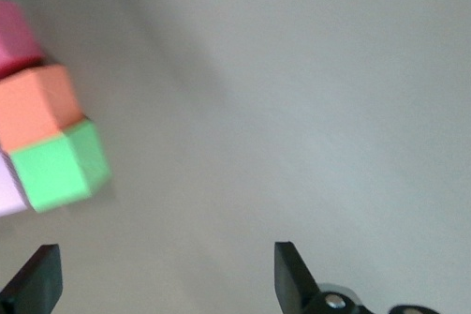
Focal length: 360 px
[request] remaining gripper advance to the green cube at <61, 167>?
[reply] 0.171 m.
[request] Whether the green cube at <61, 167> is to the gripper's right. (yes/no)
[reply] No.
